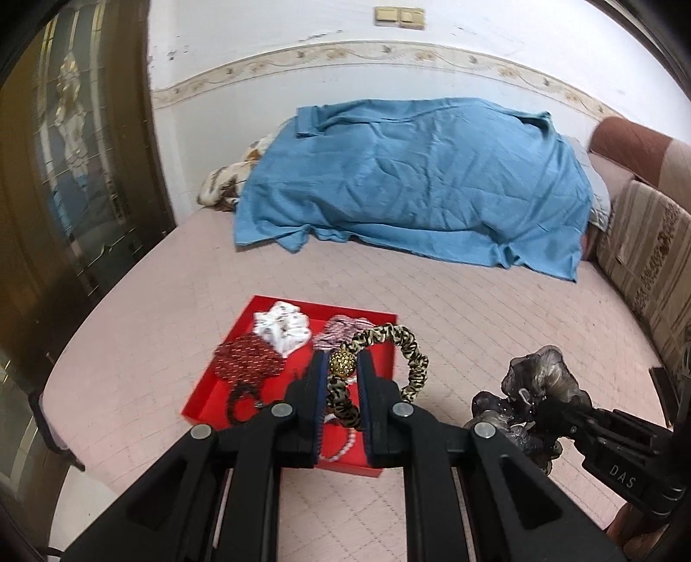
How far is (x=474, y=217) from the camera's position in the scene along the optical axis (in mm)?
566

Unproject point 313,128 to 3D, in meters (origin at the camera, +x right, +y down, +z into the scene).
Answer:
(-0.097, -0.531, 0.754)

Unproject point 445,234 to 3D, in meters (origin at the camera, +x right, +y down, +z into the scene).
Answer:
(0.246, -0.134, 0.601)

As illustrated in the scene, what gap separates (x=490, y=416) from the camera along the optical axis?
14.5cm

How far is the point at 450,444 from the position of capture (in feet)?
0.213

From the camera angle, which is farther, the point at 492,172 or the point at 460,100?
the point at 460,100

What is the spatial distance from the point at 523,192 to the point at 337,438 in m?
0.645

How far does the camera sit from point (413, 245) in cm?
60.7

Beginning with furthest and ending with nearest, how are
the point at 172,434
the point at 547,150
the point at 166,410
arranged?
1. the point at 547,150
2. the point at 166,410
3. the point at 172,434

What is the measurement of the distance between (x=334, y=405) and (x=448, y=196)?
1.884 feet

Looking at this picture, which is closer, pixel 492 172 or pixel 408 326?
pixel 408 326

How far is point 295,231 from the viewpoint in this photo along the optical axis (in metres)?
0.621

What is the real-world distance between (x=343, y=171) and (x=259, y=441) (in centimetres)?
65.4

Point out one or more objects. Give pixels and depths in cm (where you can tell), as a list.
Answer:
- striped cushion [648,260]
- blue sheet [415,182]: 56.3 cm
- pink quilted bed [475,311]: 44.2 cm
- leopard-print scrunchie [404,346]: 13.6 cm
- pearl bracelet [346,447]
- white scrunchie [283,331]: 38.0 cm

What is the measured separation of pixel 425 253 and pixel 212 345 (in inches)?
19.00

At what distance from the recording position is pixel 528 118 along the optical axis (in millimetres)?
568

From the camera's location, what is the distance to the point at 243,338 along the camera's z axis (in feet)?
1.103

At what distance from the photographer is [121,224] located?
770 millimetres
